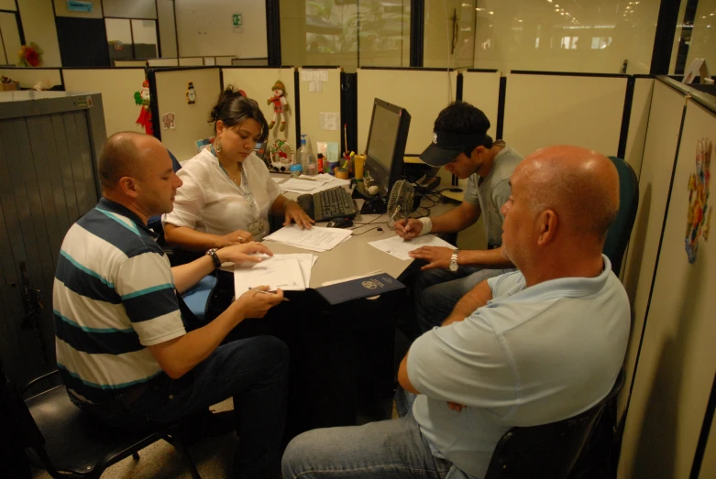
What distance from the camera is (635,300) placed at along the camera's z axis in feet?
6.17

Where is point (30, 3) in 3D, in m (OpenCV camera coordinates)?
(-4.34, -3.14, 6.69)

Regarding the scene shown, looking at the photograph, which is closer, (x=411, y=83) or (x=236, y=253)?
(x=236, y=253)

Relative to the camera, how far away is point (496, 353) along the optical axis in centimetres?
91

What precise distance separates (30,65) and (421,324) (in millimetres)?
6159

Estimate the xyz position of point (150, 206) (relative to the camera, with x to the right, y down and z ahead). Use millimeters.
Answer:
(-585, -93, 1424)

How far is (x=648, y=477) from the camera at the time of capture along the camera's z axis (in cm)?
130

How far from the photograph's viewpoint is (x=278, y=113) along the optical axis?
335 centimetres

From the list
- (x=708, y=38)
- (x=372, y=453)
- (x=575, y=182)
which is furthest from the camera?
(x=708, y=38)

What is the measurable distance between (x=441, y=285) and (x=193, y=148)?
6.26ft

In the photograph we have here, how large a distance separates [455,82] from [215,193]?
4.88 ft

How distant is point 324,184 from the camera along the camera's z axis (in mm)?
2953

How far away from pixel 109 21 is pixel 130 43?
389 millimetres

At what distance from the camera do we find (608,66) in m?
4.65

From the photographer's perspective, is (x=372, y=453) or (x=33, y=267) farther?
(x=33, y=267)

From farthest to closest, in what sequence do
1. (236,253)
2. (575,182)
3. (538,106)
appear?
(538,106) > (236,253) > (575,182)

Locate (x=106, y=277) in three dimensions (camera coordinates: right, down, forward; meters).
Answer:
(-0.62, 0.09, 1.25)

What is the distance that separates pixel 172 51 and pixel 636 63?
662 centimetres

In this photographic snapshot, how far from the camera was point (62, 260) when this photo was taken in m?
1.32

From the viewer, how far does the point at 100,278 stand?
125 centimetres

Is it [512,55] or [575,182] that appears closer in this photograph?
[575,182]

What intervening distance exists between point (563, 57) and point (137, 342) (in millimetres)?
4865

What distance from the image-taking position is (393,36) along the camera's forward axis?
16.3 ft
